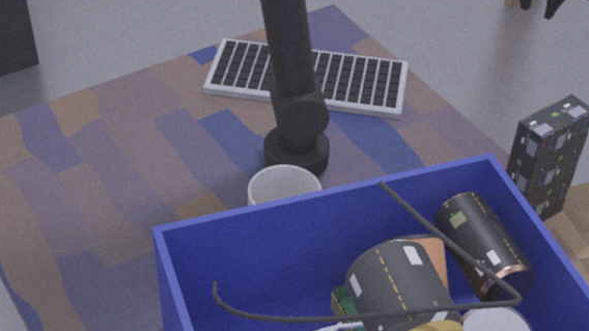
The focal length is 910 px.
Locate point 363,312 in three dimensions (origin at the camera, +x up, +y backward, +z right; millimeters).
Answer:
(-143, -886, 67)

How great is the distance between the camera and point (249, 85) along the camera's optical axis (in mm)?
1385

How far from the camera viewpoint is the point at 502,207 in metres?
1.044

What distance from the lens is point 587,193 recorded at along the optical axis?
1.261 m

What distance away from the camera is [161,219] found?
1200mm

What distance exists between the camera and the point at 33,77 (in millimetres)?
2707

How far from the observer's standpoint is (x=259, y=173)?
1.130m

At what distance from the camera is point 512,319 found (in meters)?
0.939

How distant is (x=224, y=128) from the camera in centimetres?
133.8

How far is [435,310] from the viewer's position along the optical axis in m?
0.830

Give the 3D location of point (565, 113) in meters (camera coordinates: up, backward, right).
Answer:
(0.062, -1.108, 0.326)
